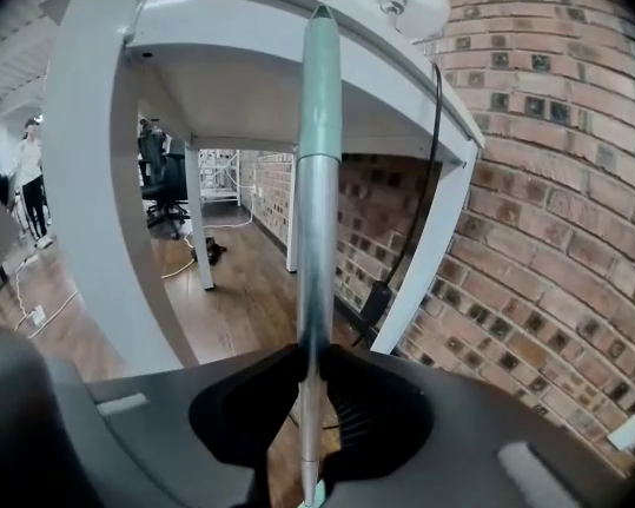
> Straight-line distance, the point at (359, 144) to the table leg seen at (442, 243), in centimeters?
34.5 cm
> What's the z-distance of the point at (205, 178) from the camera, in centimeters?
227.0 cm
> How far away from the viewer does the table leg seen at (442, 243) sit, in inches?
13.1 in
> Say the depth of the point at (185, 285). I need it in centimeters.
83.4 cm
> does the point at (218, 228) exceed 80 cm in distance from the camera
yes
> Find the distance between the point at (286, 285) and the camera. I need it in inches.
38.4 in
